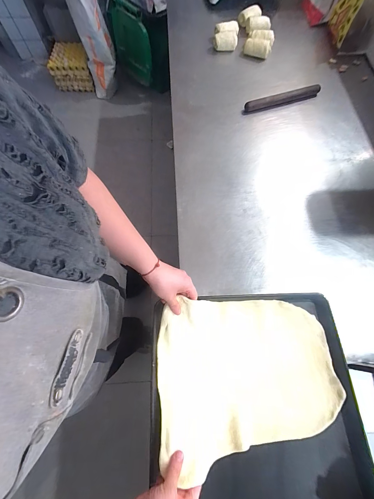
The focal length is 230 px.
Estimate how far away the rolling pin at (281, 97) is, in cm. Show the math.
Edge pixels: (243, 109), (320, 89)
Actual span ~ 27.8 cm
Span in the image = sqrt((320 - 243)**2 + (109 - 89)**2) = 80 px
Distance from the camera = focal length * actual span / span in the image = 230 * 27.8 / 80 = 79.9 cm
